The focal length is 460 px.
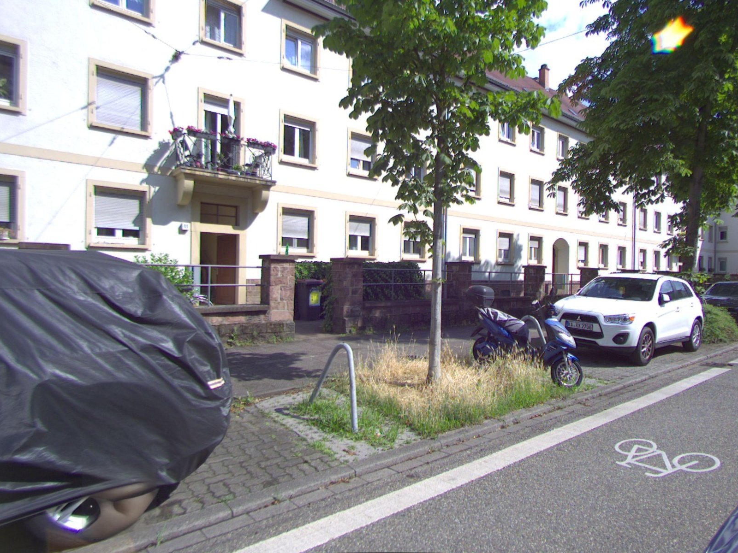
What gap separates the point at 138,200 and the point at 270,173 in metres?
3.91

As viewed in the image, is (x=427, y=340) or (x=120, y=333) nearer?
(x=120, y=333)

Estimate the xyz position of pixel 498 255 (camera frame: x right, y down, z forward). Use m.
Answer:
(6.45, -1.01, 22.41)

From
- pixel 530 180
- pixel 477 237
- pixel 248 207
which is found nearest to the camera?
pixel 248 207

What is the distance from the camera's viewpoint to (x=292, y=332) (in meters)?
9.68

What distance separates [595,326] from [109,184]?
12.2 m

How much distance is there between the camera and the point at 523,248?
23.8 meters

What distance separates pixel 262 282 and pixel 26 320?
6.22 meters

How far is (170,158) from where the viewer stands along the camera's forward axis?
43.6 feet

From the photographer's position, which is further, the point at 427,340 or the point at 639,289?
the point at 639,289

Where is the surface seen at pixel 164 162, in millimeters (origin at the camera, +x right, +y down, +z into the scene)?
(-5758, -3100, 13190)

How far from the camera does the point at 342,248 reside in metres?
16.9

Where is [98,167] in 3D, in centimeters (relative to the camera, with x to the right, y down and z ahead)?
(-701, -272, 1224)

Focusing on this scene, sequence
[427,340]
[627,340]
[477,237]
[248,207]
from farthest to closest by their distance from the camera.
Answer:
1. [477,237]
2. [248,207]
3. [427,340]
4. [627,340]

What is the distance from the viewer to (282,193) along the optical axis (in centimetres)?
1541

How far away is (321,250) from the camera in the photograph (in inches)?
643

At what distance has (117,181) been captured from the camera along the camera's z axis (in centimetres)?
1250

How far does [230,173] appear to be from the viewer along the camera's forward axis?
13.4 metres

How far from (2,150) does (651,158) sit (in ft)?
49.9

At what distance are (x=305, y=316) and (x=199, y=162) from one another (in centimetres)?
526

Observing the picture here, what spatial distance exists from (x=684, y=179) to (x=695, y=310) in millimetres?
4259

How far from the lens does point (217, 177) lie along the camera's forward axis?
1357 centimetres

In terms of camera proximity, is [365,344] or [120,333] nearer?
[120,333]
